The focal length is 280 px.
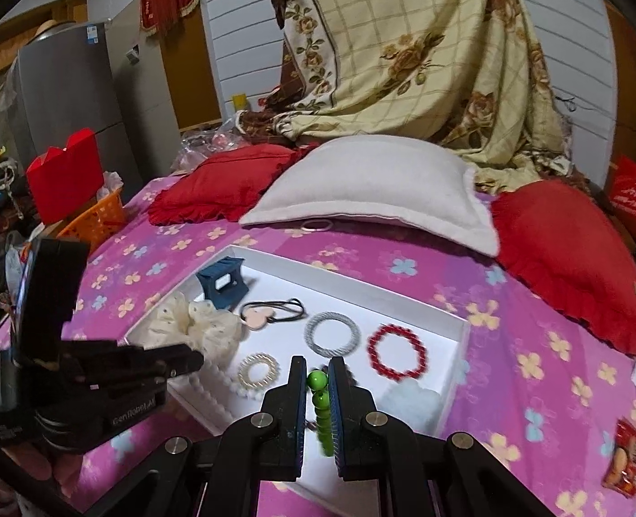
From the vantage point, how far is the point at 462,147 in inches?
31.01

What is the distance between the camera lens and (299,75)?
0.857 meters

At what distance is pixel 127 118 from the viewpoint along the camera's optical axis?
1.372 meters

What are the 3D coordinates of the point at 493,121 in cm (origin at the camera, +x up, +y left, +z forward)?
(46.2, -55.9, 68.5)

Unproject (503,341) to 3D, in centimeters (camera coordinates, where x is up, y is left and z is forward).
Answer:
(-8.3, -20.5, 24.6)

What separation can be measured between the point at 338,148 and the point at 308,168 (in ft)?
0.252

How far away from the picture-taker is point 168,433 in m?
0.202

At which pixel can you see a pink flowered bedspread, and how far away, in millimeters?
(534,336), 247 millimeters

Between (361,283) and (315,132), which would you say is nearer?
(361,283)

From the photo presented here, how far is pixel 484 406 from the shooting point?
19.8 cm

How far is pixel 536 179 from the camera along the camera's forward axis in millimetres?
657

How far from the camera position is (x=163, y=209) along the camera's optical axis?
0.609 meters

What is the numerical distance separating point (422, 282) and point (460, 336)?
0.106 metres

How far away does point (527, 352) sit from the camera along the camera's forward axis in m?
0.232

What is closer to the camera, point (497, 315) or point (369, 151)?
point (497, 315)

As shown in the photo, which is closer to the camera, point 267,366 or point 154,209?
point 267,366

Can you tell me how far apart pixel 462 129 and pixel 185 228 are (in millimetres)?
831

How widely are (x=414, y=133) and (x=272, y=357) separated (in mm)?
744

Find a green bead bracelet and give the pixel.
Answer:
(321, 403)
